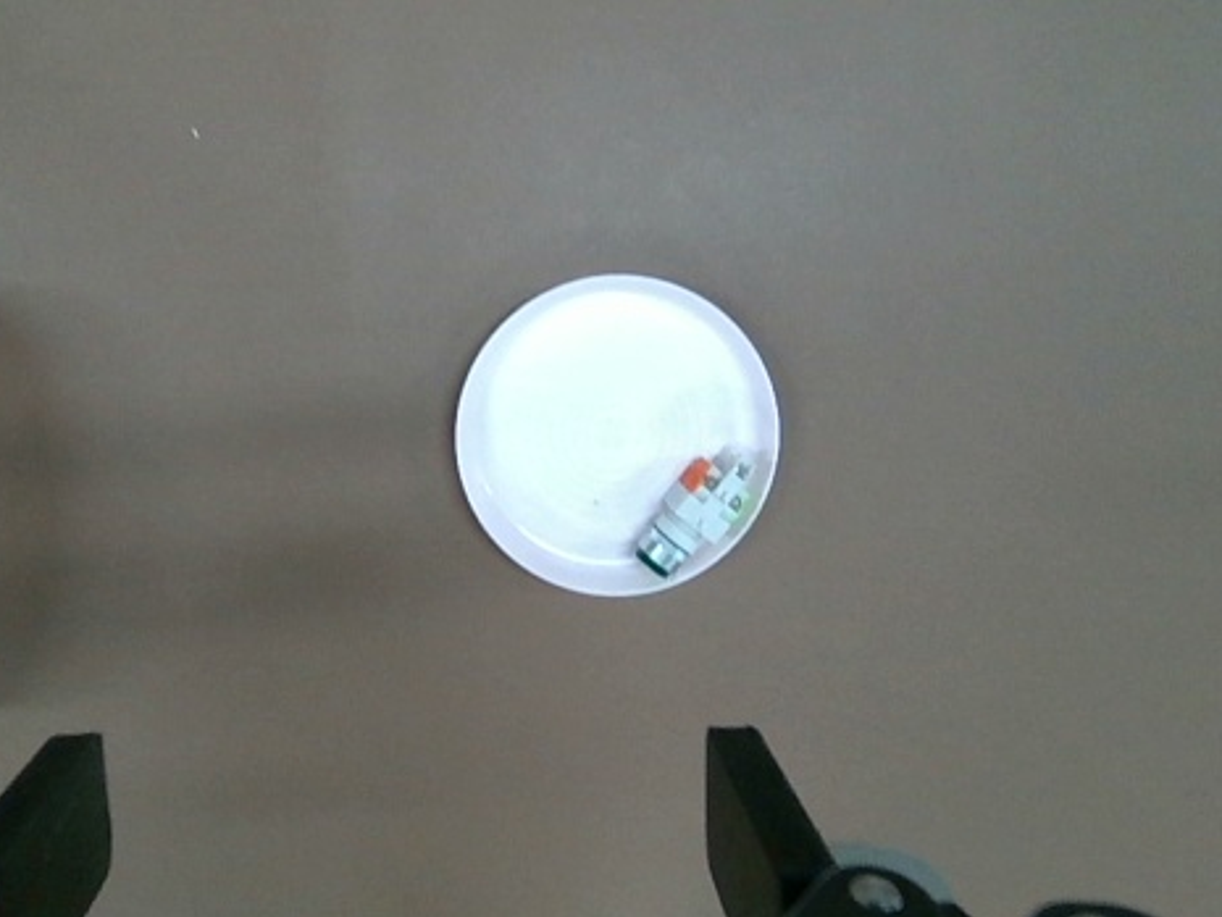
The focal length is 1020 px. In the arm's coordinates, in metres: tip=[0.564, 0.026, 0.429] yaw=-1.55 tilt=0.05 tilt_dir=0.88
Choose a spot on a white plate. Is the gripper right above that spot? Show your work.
White plate: at (616, 377)
Going straight down, the gripper lands at: (473, 419)
Error right in the picture ≈ 0.084 m
Error up in the picture ≈ 0.023 m
Picture right, in the arm's axes = (cos(yaw), sin(yaw)) = (cos(-1.55), sin(-1.55)) = (0.021, -1.000)
Picture up, in the arm's axes = (-sin(yaw), cos(yaw)) = (1.000, 0.021)
Move = error right × picture right + error up × picture up = 0.084 × (0.021, -1.000) + 0.023 × (1.000, 0.021) = (0.025, -0.084) m
New position = tip + move = (0.564, 0.026) + (0.025, -0.084) = (0.589, -0.058) m
Distance to move = √(0.025² + (-0.084)²) = 0.088 m
Lined up (within 0.02 m)? 0.088 ≥ 0.02, so no
